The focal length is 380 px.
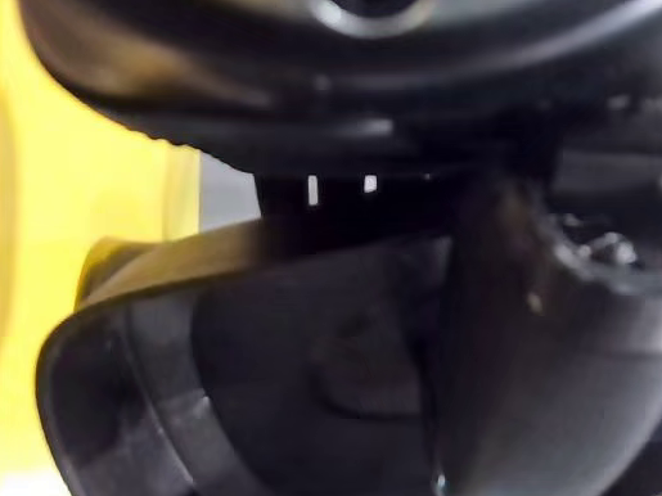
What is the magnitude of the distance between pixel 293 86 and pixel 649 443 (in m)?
0.183

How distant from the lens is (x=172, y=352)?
125mm

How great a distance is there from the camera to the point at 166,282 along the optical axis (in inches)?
3.51

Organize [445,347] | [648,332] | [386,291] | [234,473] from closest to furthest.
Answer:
[648,332], [445,347], [386,291], [234,473]

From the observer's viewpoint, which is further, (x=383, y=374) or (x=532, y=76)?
(x=383, y=374)

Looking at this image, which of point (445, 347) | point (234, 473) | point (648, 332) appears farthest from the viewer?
point (234, 473)

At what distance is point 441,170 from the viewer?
0.200 feet

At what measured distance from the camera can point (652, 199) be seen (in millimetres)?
46

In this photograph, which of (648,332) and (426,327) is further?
(426,327)

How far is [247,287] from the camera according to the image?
114 mm

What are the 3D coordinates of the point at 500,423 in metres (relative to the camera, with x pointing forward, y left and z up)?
(0.057, -0.027, -0.028)

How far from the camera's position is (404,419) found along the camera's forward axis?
129 mm

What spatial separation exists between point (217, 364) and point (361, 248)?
0.239 ft

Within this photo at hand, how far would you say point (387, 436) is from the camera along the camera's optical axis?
131 mm

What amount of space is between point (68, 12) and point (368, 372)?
108mm

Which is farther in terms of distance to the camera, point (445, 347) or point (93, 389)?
point (93, 389)

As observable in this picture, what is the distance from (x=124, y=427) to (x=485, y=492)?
10.7 cm

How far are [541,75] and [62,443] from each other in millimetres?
135

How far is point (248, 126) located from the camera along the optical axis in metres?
0.055

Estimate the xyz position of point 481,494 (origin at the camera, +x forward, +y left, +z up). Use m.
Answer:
(0.067, -0.027, -0.045)

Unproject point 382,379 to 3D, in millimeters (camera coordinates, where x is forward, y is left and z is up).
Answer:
(122, -17, -43)

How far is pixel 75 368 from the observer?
108 mm

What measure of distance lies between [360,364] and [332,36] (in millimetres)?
98
